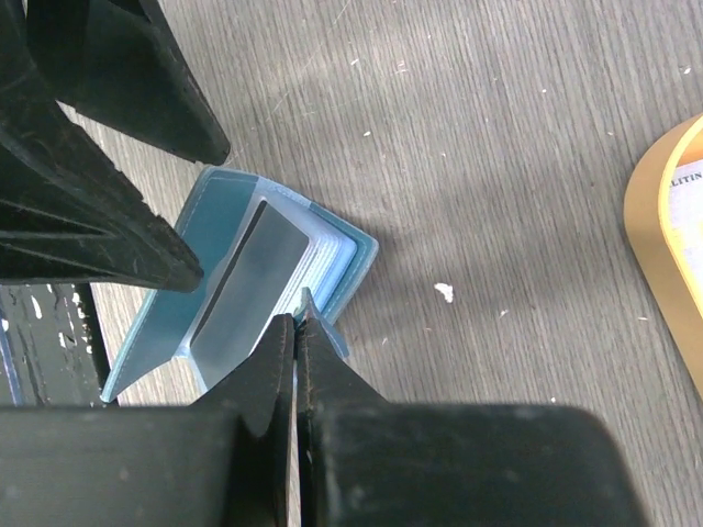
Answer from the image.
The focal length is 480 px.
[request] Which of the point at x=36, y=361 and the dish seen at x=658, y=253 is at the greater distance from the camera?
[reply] the point at x=36, y=361
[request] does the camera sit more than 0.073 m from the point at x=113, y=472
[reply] no
